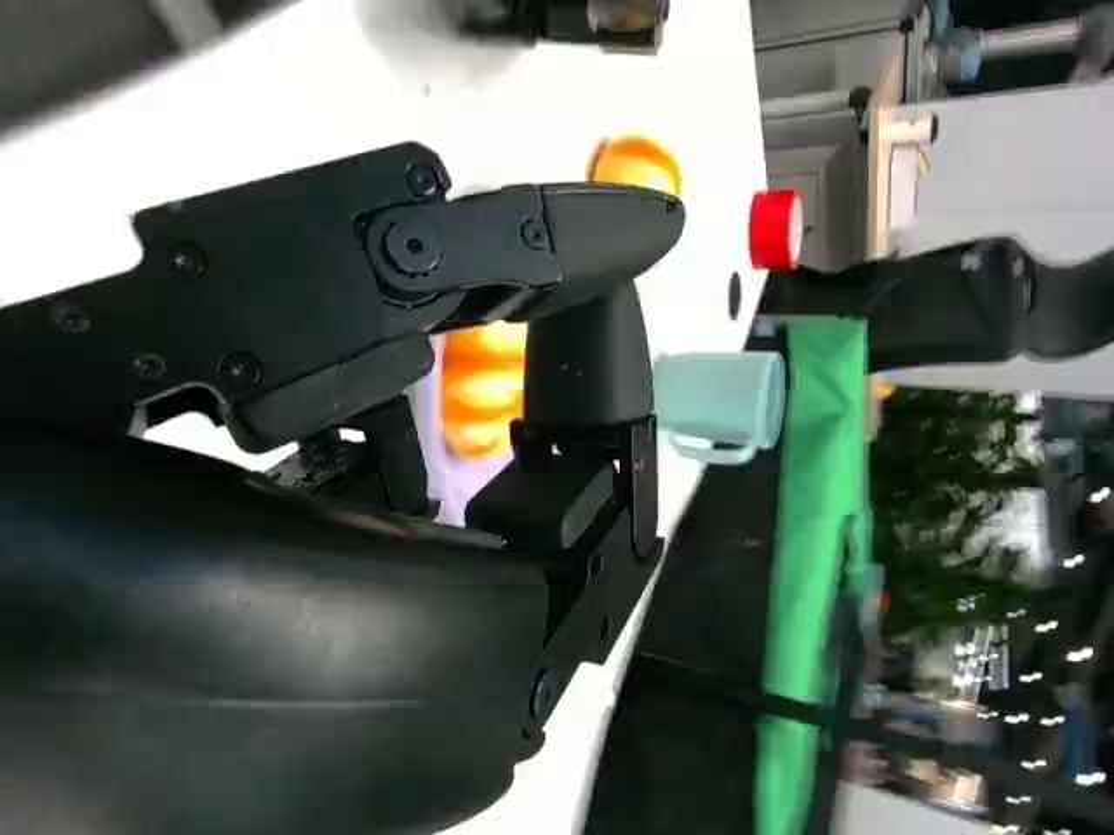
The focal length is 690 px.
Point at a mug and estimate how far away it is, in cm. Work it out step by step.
Position in the image: (723, 400)
Edge pixels: (719, 354), (719, 463)
Size in the image = 463 - 354 = 109 px
Real size ≈ 8.9 cm
Depth = focal length × real size / size in the image = 690 × 8.9 / 109 = 56.3 cm
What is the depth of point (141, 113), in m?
0.191
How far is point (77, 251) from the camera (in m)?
0.181
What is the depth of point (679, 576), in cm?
96.0
